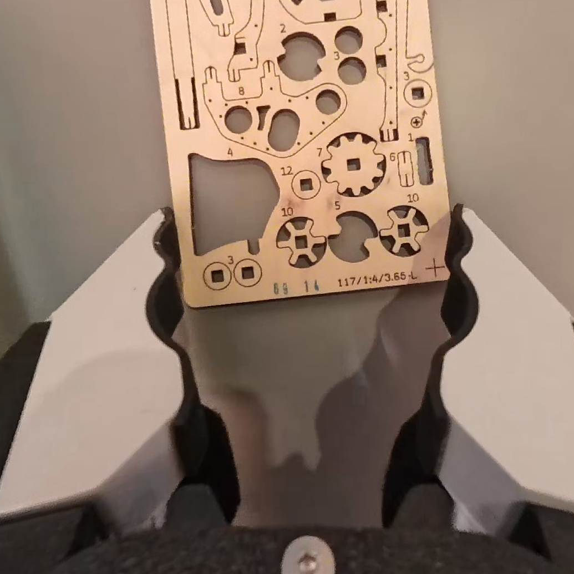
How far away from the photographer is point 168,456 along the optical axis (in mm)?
72

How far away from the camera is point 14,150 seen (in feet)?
0.508

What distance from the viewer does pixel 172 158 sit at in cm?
14.7

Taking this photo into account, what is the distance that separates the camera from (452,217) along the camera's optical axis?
0.128 meters

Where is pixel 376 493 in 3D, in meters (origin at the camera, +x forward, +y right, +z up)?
(0.155, 0.031, -0.069)

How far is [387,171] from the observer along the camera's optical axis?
0.143 m

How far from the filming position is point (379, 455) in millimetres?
154

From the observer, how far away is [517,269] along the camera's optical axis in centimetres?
10.1

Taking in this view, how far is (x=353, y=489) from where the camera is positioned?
0.156 meters

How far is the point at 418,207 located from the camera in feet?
0.469

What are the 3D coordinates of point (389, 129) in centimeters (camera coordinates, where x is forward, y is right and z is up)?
(14.2, 3.5, 5.2)
